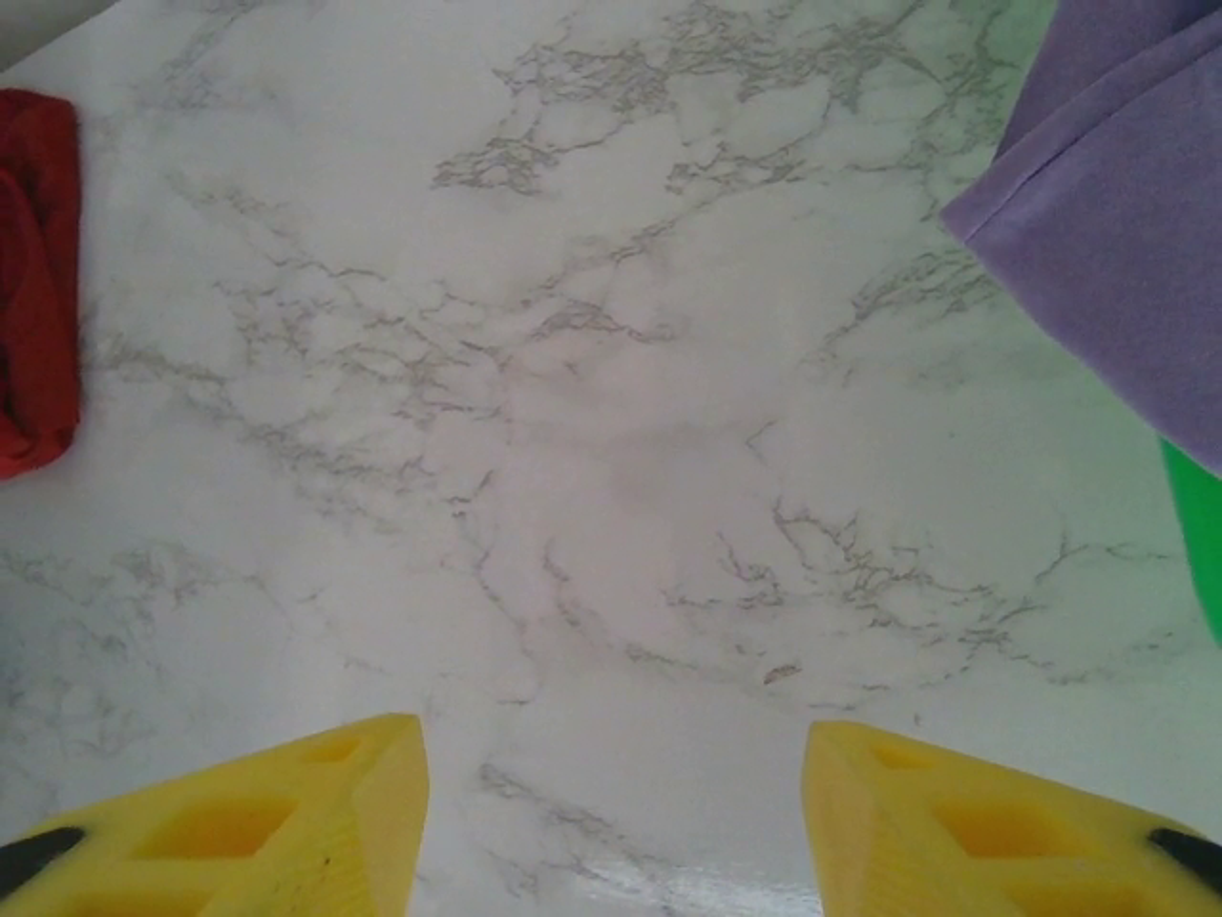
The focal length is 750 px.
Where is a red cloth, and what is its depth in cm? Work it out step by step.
Location: (41, 153)
Endpoints: (40, 96), (40, 467)
Span in the image = 467 - 96 = 371 px
Physical span ≈ 22.5 cm
Distance from the camera = focal length · physical span / span in the image = 750 · 22.5 / 371 = 45.5 cm
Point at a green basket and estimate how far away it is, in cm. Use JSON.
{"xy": [1198, 491], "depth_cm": 14.6}
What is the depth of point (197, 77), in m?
0.413
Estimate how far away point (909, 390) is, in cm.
25.7
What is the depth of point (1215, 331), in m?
0.141
